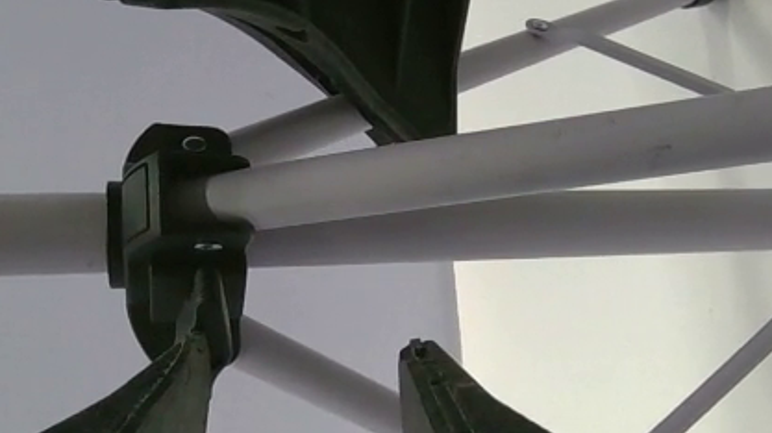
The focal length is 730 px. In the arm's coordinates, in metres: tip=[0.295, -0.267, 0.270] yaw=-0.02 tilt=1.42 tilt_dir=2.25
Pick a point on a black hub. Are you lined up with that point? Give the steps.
Black hub: at (173, 208)
Where the gripper would land if lowered straight down: right of the image
Error right in the image ≈ -0.007 m
Error up in the image ≈ 0.031 m
Image right, in the arm's axes = (cos(yaw), sin(yaw)) = (cos(-0.02), sin(-0.02)) = (1.000, -0.020)
Image up, in the arm's axes = (-sin(yaw), cos(yaw)) = (0.020, 1.000)
Move = error right × image right + error up × image up = -0.007 × (1.000, -0.020) + 0.031 × (0.020, 1.000) = (-0.006, 0.031) m
Goal = tip + move = (0.295, -0.267) + (-0.006, 0.031) = (0.289, -0.236) m
Length of the move = √((-0.006)² + 0.031²) = 0.032 m
Lined up (within 0.02 m)? 0.032 ≥ 0.02, so no
